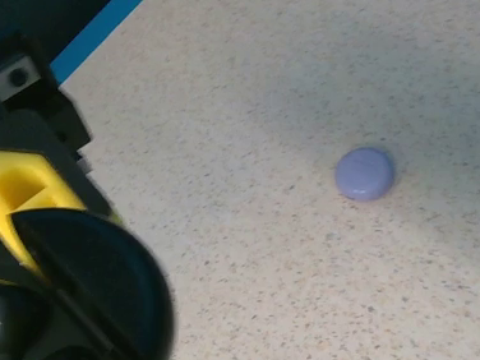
object width the small lilac disc - 47 mm
